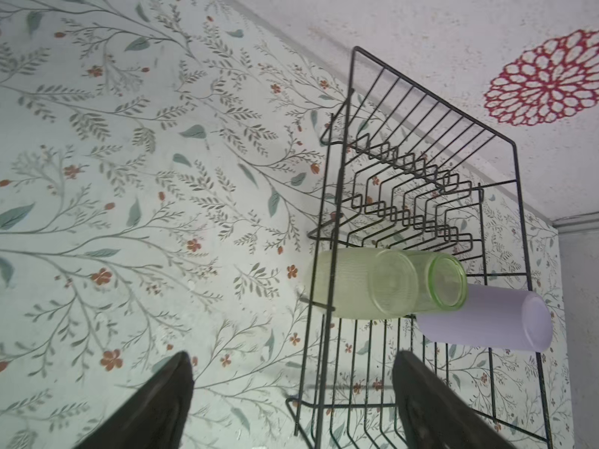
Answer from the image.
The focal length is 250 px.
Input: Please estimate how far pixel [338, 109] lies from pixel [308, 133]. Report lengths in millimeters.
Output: Around 82 mm
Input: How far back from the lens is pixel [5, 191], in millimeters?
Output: Around 231 mm
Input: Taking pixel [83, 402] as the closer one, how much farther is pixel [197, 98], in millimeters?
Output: Around 98 mm
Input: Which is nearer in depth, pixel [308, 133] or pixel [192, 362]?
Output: Pixel [192, 362]
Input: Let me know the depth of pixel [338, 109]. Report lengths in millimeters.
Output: Around 429 mm
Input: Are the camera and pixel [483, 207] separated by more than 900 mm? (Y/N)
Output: N
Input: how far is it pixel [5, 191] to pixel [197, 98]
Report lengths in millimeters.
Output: Around 212 mm
